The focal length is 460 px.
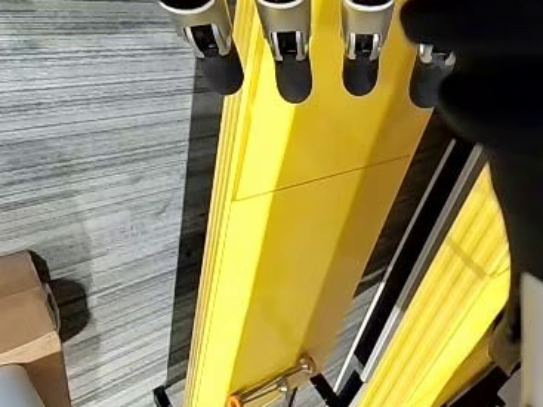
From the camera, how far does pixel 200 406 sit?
97.1 centimetres

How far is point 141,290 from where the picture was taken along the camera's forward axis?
0.943 meters

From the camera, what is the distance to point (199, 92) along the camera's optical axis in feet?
2.431

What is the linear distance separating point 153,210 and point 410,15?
0.800 m

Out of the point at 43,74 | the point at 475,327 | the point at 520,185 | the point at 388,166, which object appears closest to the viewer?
the point at 520,185

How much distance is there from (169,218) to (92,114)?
0.824 feet

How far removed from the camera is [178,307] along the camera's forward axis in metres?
1.040

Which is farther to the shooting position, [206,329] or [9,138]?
[206,329]

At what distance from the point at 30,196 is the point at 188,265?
1.162 feet

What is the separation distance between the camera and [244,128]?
1.863 feet

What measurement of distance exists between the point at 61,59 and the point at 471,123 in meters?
0.643

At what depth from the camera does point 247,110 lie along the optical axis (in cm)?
55.5

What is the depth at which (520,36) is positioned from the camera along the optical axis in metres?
0.050

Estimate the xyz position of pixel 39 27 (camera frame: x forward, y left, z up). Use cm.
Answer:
(57.6, 27.1, 20.8)

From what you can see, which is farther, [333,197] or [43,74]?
[333,197]

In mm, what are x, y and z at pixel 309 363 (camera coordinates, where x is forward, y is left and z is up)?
(1176, -99, -402)

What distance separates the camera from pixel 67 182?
0.713 m

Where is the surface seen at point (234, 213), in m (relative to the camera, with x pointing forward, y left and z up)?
(0.659, 0.051, -0.014)

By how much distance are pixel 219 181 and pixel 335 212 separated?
274 millimetres

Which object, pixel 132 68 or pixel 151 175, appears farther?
pixel 151 175

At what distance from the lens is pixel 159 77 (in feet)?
2.274

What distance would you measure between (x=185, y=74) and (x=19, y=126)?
0.229 metres

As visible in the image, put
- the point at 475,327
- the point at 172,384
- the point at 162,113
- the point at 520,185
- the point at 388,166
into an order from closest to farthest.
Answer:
the point at 520,185
the point at 475,327
the point at 162,113
the point at 388,166
the point at 172,384
